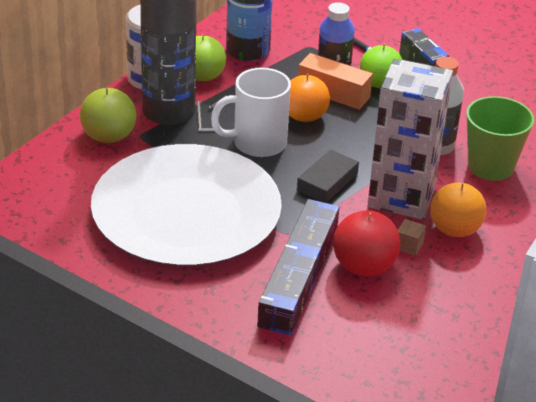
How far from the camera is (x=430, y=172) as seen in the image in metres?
1.699

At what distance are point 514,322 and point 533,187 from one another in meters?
0.560

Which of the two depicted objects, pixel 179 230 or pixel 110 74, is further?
pixel 110 74

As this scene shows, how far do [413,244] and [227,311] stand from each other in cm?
25.9

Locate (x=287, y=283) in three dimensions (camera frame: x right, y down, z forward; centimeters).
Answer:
(2.3, 9.8, 158.4)

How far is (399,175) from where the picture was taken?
171.7 cm

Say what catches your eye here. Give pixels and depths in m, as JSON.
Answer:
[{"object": "bottle", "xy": [337, 35], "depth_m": 1.950}, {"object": "box", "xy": [327, 176], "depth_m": 1.778}]

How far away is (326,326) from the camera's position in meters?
1.589

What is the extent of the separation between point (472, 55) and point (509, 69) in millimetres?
64

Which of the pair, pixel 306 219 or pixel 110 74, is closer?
pixel 306 219

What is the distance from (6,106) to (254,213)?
561mm

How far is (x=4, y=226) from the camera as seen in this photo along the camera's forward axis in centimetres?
170.6

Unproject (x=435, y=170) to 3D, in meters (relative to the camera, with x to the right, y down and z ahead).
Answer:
(0.218, -0.040, 1.745)

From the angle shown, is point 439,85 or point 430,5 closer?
point 439,85

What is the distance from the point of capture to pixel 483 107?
1.828 meters

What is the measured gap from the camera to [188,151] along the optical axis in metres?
1.814

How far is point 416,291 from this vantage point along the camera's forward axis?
1.642 meters

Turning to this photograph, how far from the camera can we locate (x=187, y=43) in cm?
181.7
